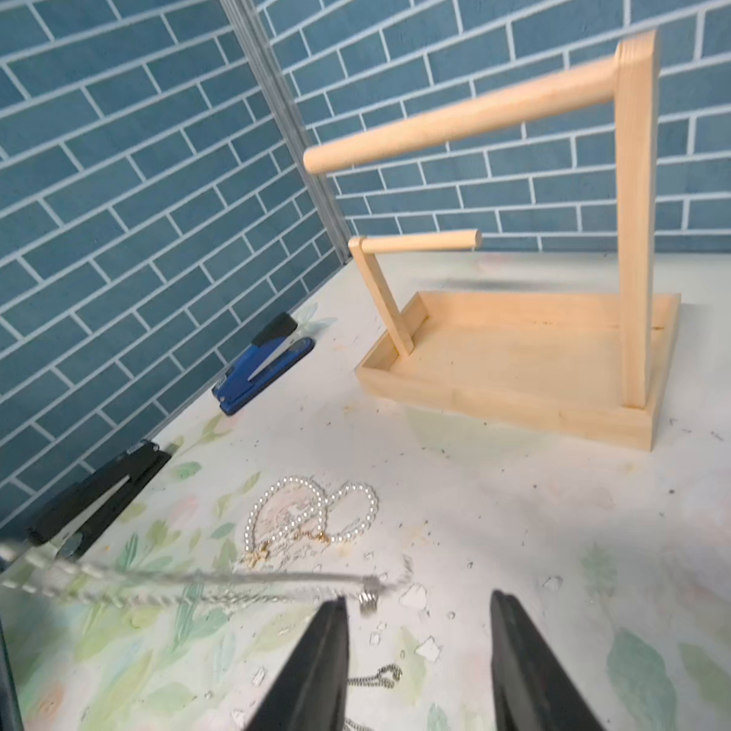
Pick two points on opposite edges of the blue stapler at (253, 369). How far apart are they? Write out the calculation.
Actual size ≈ 13.4 cm
Endpoints: (219, 402), (292, 334)
Size in the image = √((292 - 219)² + (402 - 334)²) = 100 px
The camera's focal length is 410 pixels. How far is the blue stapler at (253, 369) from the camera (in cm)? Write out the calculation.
Distance from the camera = focal length · actual size / size in the image = 410 · 13.4 / 100 = 54.9 cm
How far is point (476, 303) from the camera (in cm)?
51.5
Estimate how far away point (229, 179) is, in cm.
70.3
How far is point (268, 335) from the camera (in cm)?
58.5
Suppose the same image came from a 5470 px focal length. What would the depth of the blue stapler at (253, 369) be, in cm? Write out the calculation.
Distance from the camera = focal length · actual size / size in the image = 5470 · 13.4 / 100 = 733.0 cm
